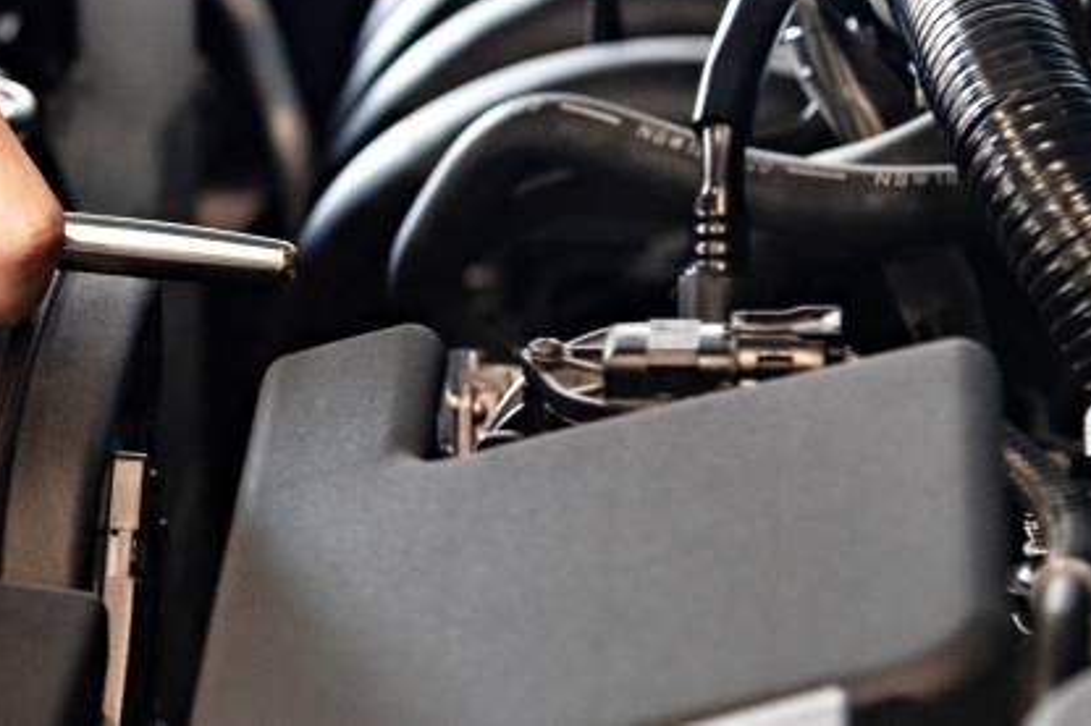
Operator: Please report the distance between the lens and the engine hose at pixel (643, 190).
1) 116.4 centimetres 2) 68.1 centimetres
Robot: 1)
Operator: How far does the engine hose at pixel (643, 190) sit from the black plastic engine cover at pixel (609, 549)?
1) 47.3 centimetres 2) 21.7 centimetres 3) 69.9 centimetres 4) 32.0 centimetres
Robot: 2)
